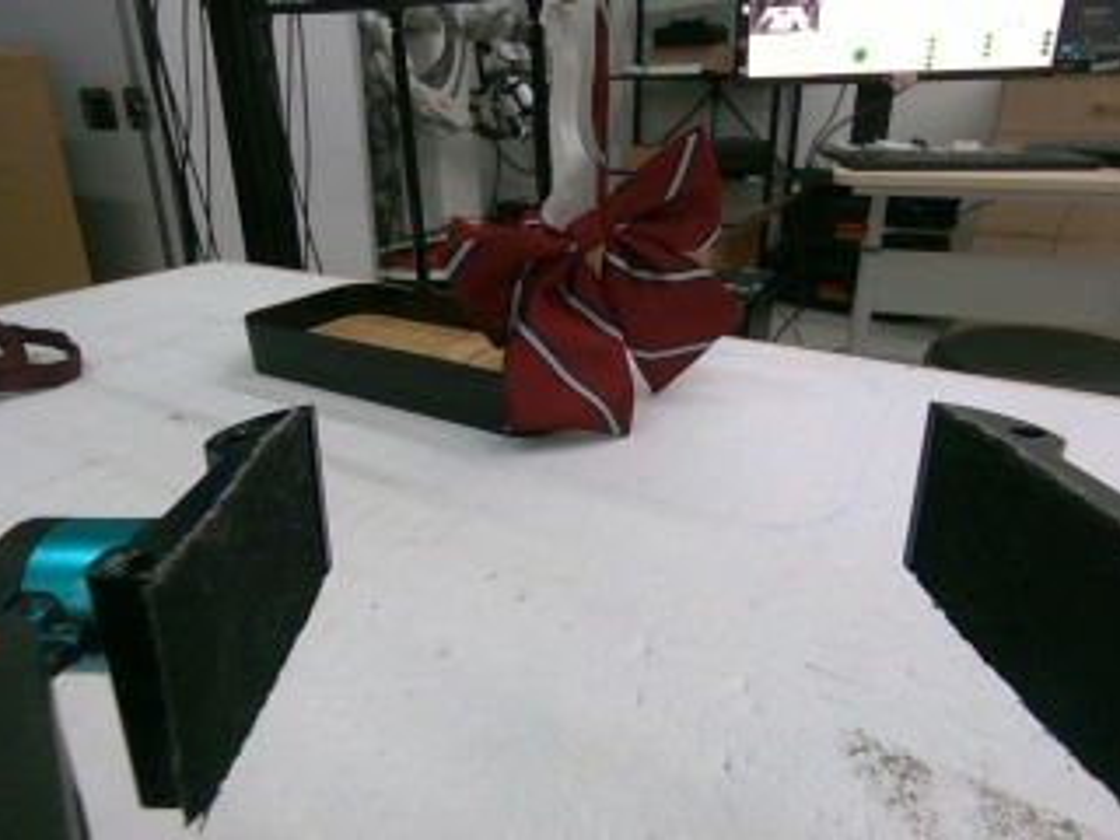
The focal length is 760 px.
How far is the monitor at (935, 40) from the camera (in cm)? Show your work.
True size: about 58.3 cm
Opposite edges: (740, 40), (1055, 40)
Size in pixels = 1055 - 740 = 315 px
Distance from the camera = focal length * true size / size in pixels = 760 * 58.3 / 315 = 140.7 cm
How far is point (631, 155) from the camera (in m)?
3.14
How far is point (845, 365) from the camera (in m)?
0.42
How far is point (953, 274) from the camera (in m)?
1.70
